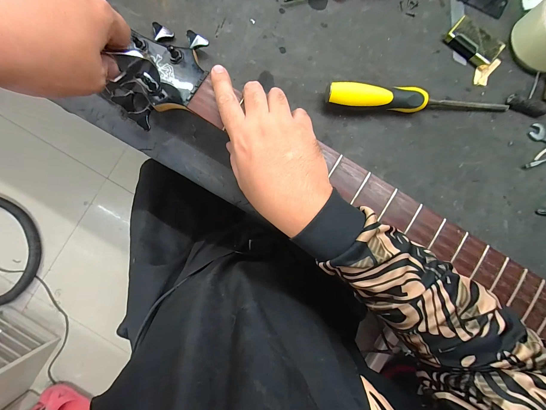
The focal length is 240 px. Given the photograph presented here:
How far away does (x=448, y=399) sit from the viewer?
0.22 meters

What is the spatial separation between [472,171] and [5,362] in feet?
4.88

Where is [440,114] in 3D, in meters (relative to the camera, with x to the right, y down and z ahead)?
(0.229, -0.124, 0.325)

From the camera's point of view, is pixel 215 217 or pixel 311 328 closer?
pixel 311 328

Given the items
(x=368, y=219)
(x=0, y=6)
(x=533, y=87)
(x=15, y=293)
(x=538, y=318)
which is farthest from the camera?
(x=15, y=293)

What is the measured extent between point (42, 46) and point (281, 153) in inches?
7.07

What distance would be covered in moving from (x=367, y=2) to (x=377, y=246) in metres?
0.34

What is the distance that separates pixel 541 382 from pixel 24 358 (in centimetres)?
146.9

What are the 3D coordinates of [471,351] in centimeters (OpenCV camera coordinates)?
(18.3, 13.5, 21.9)

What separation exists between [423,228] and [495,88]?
0.24 meters

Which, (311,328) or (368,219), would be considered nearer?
(368,219)

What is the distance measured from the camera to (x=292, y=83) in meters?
0.33

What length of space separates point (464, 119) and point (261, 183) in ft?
1.00

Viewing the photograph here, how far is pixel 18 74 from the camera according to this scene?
144 millimetres

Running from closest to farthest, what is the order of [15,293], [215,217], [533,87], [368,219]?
[368,219]
[533,87]
[215,217]
[15,293]

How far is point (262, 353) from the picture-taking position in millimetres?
183

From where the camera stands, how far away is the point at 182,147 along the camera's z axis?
0.33 meters

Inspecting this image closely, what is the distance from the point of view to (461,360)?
0.23 meters

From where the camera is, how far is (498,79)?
0.33 meters

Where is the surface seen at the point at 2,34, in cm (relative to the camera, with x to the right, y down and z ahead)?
(-14.8, -9.4, 13.0)

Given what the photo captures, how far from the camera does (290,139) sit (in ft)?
0.78

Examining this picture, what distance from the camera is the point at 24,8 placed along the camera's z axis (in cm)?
13.7
